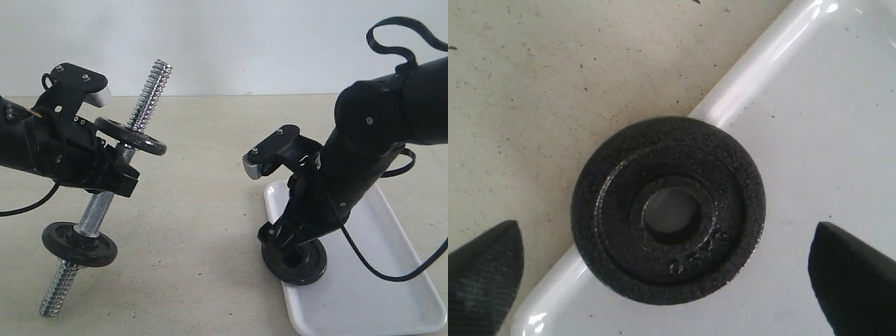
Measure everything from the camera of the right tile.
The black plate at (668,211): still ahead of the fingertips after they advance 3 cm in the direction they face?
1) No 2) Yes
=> 2
